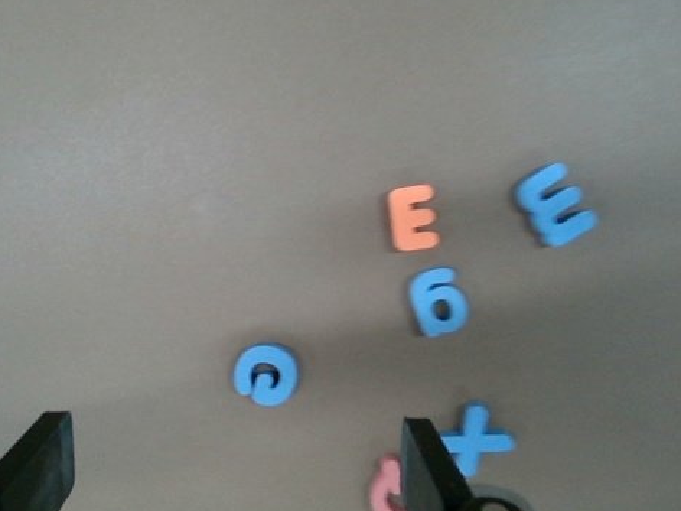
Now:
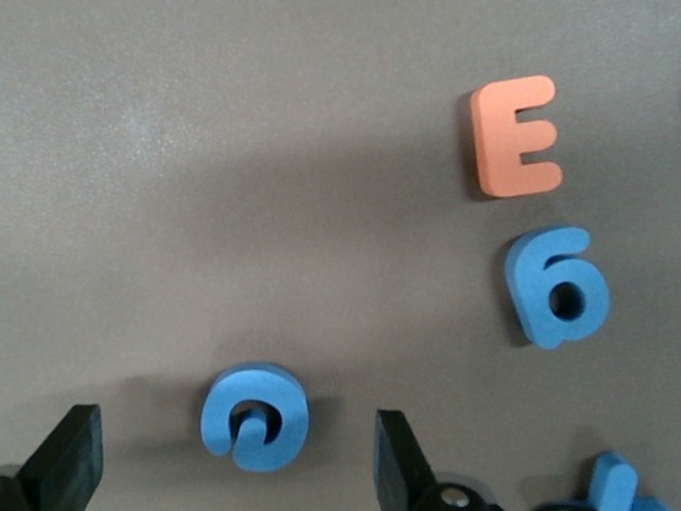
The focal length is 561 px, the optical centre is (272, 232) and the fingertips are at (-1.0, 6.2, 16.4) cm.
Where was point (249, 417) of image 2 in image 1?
[262, 373]
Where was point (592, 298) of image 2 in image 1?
[457, 308]
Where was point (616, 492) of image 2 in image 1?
[476, 423]
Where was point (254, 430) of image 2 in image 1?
[265, 381]
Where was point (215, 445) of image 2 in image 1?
[242, 389]
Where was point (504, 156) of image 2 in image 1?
[405, 228]
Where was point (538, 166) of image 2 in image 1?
[425, 234]
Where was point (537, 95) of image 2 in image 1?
[423, 195]
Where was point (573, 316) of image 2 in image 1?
[446, 318]
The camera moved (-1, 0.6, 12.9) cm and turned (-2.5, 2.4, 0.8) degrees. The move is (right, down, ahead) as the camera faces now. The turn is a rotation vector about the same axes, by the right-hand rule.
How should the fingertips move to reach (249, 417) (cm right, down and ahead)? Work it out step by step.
Match in image 1: (262, 373)
Lens distortion: small
Without the rotation = (262, 373) rotated by (2.5, -2.4, -0.8) degrees = (240, 348)
Parallax in y = 348 - 417 = -69 px
Pixels from centre = 348 - 232 = 116 px
Depth = (focal length * move down - pixels from centre * move ahead) / parallax = (561 * 0.6 - 116 * 12.9) / (-69) = (336.6 - 1496.4) / (-69) = -1159.8 / (-69) = 16.8 cm
Right of the camera = (x - centre x) * depth / focal length = (249 - 272) * 16.8 / 561 = -0.7 cm
Down from the camera = (y - centre y) * depth / focal length = (417 - 232) * 16.8 / 561 = 5.5 cm
From the fingertips = (right, down, depth) - fingertips = (-0.7, 5.5, 16.8) - (-1.0, 6.2, 16.4) = (0.3, -0.7, 0.4) cm
Would the fingertips close on that exact spot? yes
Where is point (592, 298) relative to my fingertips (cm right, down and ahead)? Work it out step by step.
Match in image 1: (457, 308)
Lens distortion: small
Without the rotation = (457, 308) rotated by (2.5, -2.4, -0.8) degrees = (431, 280)
Parallax in x = 431 - 592 = -161 px
Pixels from centre = 431 - 272 = 159 px
Depth = (focal length * move right - pixels from centre * move ahead) / parallax = (561 * (-1) - 159 * 12.9) / (-161) = (-561 - 2051.1) / (-161) = -2612.1 / (-161) = 16.2 cm
Right of the camera = (x - centre x) * depth / focal length = (592 - 272) * 16.2 / 561 = 9.2 cm
Down from the camera = (y - centre y) * depth / focal length = (298 - 232) * 16.2 / 561 = 1.9 cm
From the fingertips = (right, down, depth) - fingertips = (9.2, 1.9, 16.2) - (-1.0, 6.2, 16.4) = (10.2, -4.3, -0.2) cm
Would the fingertips close on that exact spot? no
